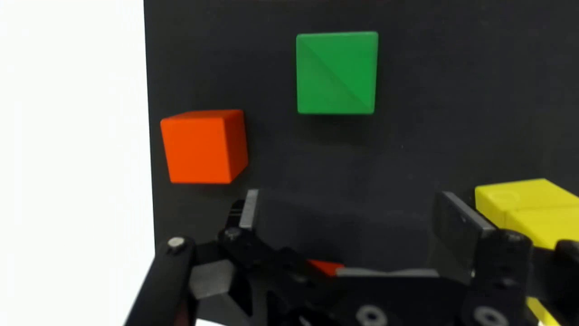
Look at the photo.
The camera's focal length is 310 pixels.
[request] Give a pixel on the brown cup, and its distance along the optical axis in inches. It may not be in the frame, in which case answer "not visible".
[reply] not visible
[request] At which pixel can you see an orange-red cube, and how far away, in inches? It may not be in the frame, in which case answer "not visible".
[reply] (203,147), 8.8 in
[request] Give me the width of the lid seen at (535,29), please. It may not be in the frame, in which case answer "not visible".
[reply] not visible
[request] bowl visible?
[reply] Nope.
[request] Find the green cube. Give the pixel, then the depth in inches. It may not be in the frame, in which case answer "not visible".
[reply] (337,73), 7.6 in
